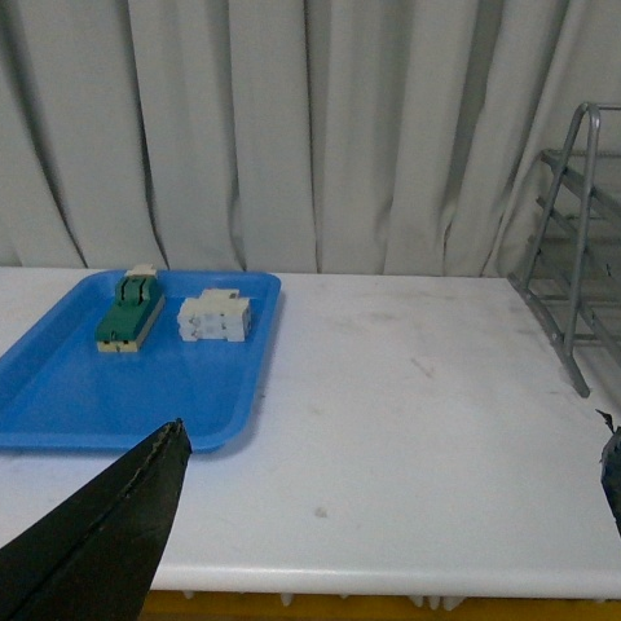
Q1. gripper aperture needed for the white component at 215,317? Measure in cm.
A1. roughly 8.2 cm

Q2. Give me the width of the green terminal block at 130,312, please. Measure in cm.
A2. roughly 5.4 cm

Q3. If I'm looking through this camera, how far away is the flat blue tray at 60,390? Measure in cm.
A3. roughly 52.2 cm

